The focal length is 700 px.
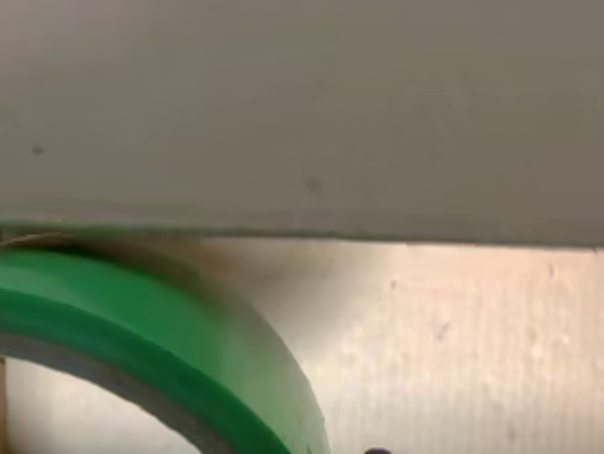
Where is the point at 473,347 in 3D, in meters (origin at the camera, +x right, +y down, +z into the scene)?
(0.046, 0.033, 0.186)

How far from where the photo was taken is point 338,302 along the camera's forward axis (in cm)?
18.6

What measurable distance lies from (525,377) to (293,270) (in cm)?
7.0

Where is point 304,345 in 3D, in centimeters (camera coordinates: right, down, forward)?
(0.1, 3.2, 18.7)

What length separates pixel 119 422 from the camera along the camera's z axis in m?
0.196

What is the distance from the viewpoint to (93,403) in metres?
0.195

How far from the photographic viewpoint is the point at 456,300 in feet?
0.606

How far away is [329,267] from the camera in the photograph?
185 mm

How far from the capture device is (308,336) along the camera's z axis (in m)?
0.187

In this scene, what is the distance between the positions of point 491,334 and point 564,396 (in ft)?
0.089

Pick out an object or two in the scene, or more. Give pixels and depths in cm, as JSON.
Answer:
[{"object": "box walls", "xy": [512, 384], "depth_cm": 18.6}]

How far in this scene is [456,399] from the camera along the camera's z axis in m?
0.187

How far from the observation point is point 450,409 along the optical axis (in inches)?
7.38
